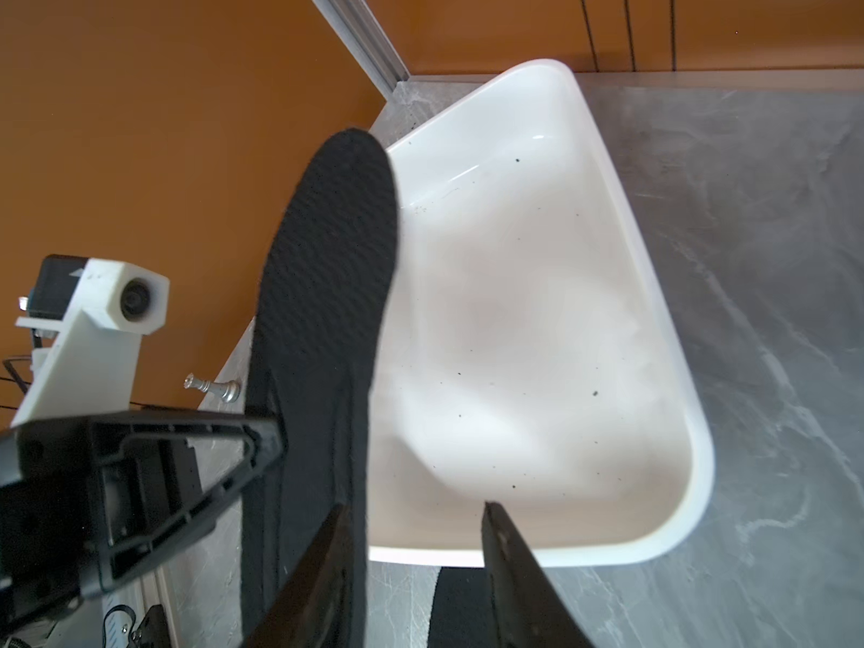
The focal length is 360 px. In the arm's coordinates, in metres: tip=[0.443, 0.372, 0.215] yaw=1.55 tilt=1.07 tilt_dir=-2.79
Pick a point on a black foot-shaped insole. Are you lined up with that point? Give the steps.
Black foot-shaped insole: at (328, 273)
Spot straight below the gripper: (569, 526)
Gap right in the picture ≈ -0.060 m
Gap up in the picture ≈ 0.103 m
Picture right, in the arm's axes = (cos(yaw), sin(yaw)) = (cos(1.55), sin(1.55)) = (0.021, 1.000)
Picture up, in the arm's axes = (-sin(yaw), cos(yaw)) = (-1.000, 0.021)
Move = gap right * picture right + gap up * picture up = -0.060 * (0.021, 1.000) + 0.103 * (-1.000, 0.021) = (-0.104, -0.058) m
New position = tip + move = (0.443, 0.372) + (-0.104, -0.058) = (0.339, 0.314) m
Length of the move = sqrt((-0.104)^2 + (-0.058)^2) = 0.119 m
Lined up (within 0.02 m)? 0.119 >= 0.02, so no
